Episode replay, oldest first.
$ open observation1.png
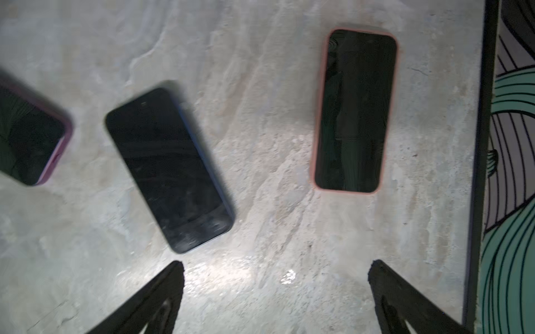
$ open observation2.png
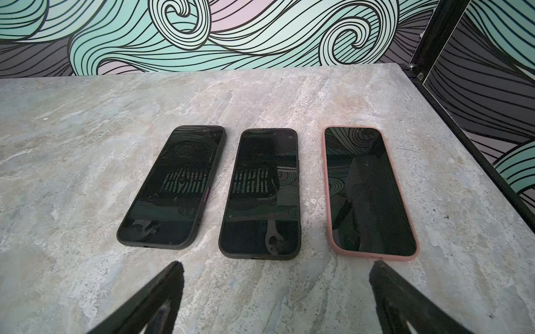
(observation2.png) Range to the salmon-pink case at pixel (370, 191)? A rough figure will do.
The photo places the salmon-pink case at pixel (370, 191) at a depth of 19 centimeters.
